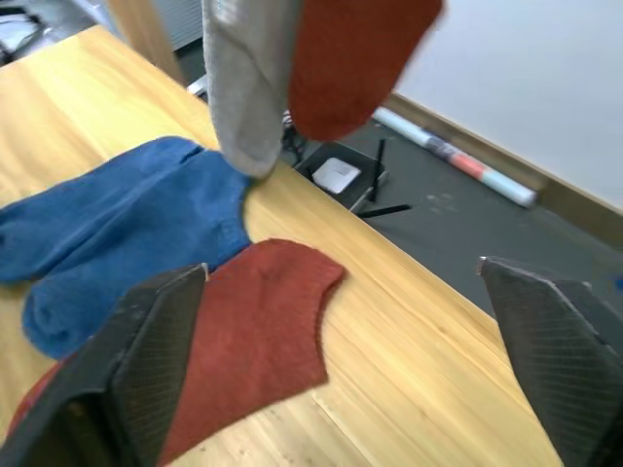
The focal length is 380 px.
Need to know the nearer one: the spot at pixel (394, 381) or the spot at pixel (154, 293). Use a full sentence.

In the depth comparison of the spot at pixel (394, 381) and the spot at pixel (154, 293), the closer one is the spot at pixel (154, 293).

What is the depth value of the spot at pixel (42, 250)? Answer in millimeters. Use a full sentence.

The camera's distance to the spot at pixel (42, 250) comes out to 267 mm.

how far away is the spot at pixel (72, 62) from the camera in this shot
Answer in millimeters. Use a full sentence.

The depth of the spot at pixel (72, 62) is 462 mm.

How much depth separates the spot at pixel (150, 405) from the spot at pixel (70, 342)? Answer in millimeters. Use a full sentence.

The difference in camera distance, the spot at pixel (70, 342) minus the spot at pixel (150, 405), is 162 mm.

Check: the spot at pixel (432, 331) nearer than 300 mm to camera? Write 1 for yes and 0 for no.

1

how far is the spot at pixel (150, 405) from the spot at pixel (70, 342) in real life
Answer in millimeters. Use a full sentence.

The distance of the spot at pixel (70, 342) from the spot at pixel (150, 405) is about 204 mm.

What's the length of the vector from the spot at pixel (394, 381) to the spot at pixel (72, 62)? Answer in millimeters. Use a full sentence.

Taking depth into account, the spot at pixel (394, 381) and the spot at pixel (72, 62) are 515 mm apart.

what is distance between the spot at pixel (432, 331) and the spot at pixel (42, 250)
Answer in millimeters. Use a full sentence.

The spot at pixel (432, 331) and the spot at pixel (42, 250) are 270 mm apart.

